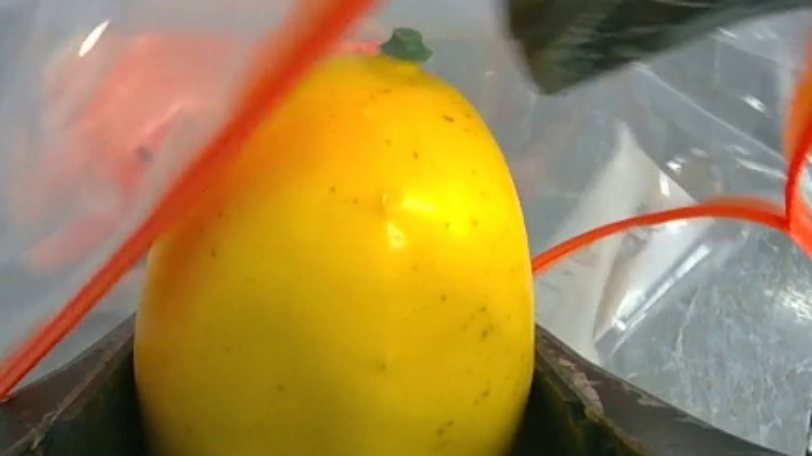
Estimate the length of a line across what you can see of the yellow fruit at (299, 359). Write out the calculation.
Physical size ≈ 5.6 cm
Opposite edges: (136, 359), (534, 359)
Size in pixels = 534 - 136 = 398 px
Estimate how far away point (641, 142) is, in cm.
37.8
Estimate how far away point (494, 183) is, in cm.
10.0
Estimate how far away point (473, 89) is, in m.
0.368
